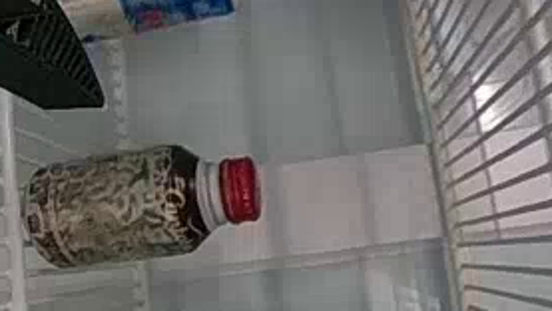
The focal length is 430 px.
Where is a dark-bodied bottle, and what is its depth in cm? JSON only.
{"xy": [174, 204], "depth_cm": 22.9}
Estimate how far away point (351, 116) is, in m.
0.398
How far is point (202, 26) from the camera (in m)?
0.422
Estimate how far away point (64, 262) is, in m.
0.249
